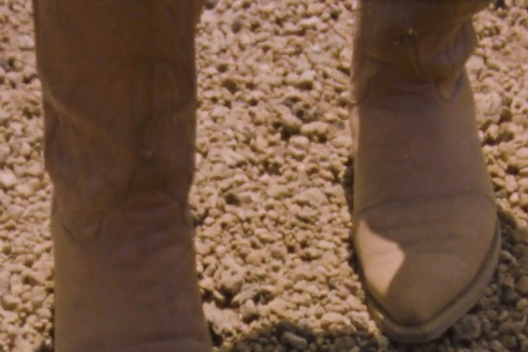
the boot sole at <448, 311> - width	9 cm
grip width for the boot toe at <427, 265>	9 cm
